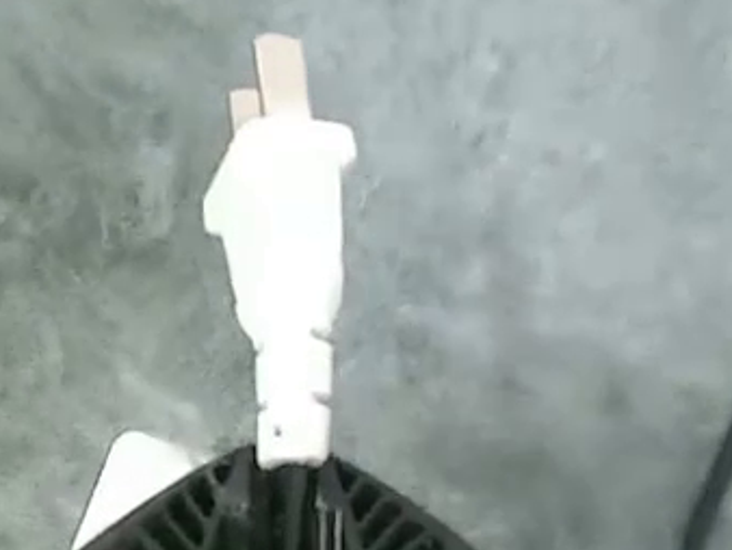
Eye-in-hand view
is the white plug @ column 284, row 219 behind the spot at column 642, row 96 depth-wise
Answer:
no
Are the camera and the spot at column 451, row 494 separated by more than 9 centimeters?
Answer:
yes
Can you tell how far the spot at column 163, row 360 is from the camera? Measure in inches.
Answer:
8.1
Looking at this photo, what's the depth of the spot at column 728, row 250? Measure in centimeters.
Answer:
23.9
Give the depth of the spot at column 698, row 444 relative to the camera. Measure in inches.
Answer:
8.8
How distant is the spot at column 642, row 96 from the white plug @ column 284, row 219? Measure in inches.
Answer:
5.7
